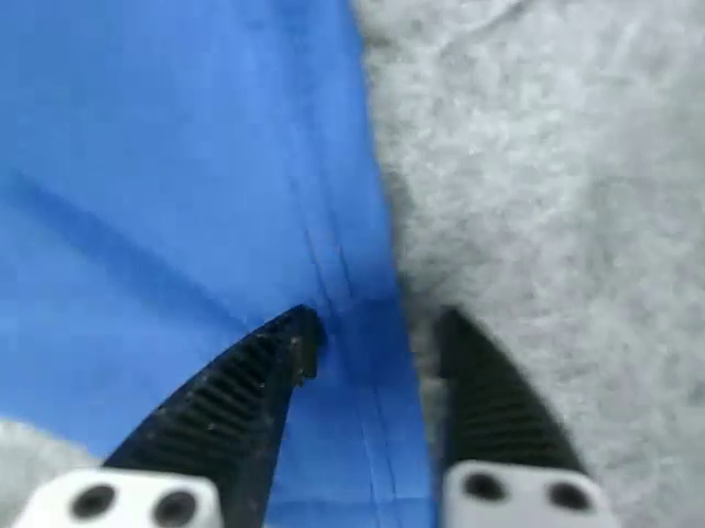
Depth estimate for the stitched hem at 358,265, please. [centimetres] No need to be exact.
Answer:
11
How far are point 599,227 and point 371,161 from each other (centimetres)? No need to be exact.
Answer:
5
From where this photo was taken, how far away is point 599,227 (centimetres)? No need to be exact.
Answer:
10
how far between point 313,393 and the stitched hem at 358,265
[centimetres] No need to be exact.
Answer:
4
